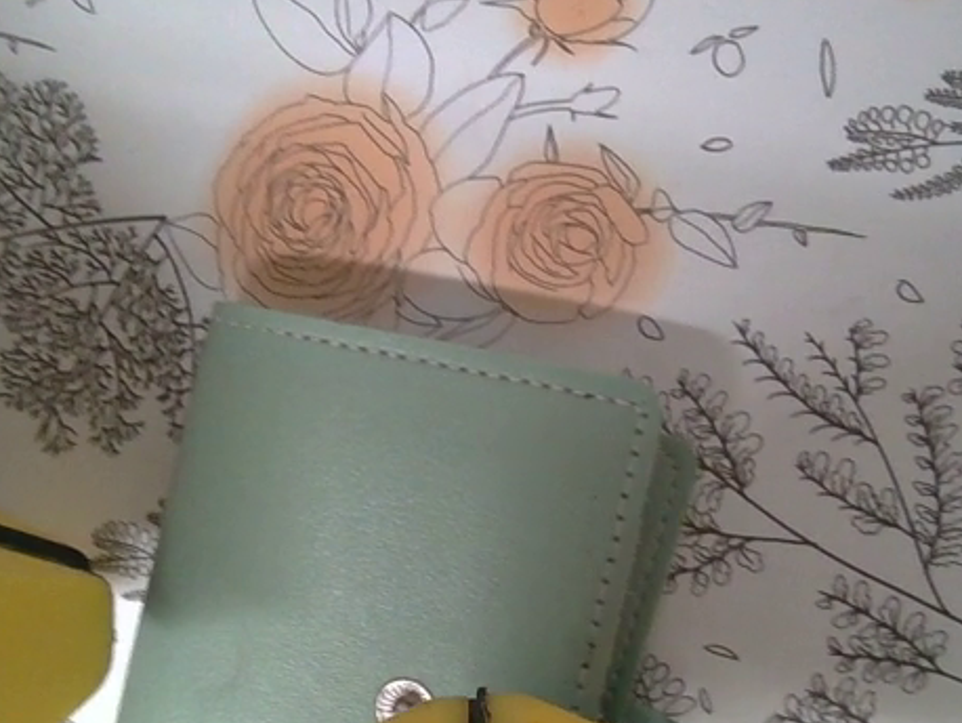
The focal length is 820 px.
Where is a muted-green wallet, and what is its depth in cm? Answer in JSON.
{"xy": [433, 515], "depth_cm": 11.5}
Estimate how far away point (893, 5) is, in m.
0.121
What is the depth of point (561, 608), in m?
0.112
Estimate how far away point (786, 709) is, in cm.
12.3
